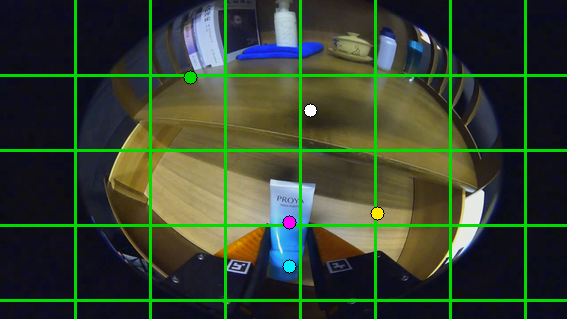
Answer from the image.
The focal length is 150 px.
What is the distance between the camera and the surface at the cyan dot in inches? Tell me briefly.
Approximately 4.3 inches.

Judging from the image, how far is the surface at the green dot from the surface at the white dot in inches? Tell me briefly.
roughly 10.7 inches

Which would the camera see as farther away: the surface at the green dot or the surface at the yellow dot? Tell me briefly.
That would be the surface at the green dot.

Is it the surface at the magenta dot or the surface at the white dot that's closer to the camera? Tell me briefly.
I'd say the surface at the white dot.

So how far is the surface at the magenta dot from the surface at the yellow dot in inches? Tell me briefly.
Roughly 5.1 inches.

